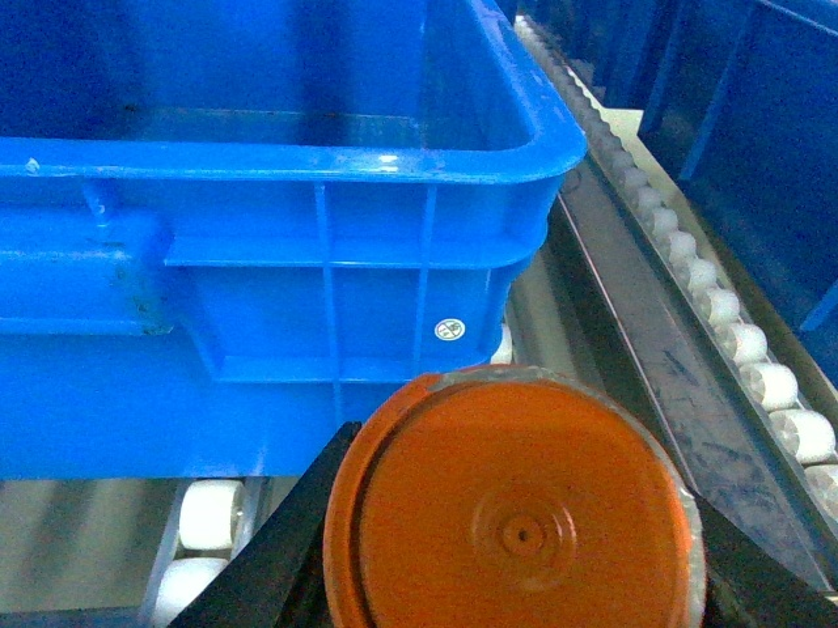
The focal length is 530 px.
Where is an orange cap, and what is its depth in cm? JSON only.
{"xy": [510, 504], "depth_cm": 6.3}
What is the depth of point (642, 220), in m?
0.465
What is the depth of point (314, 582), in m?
0.061
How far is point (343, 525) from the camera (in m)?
0.066
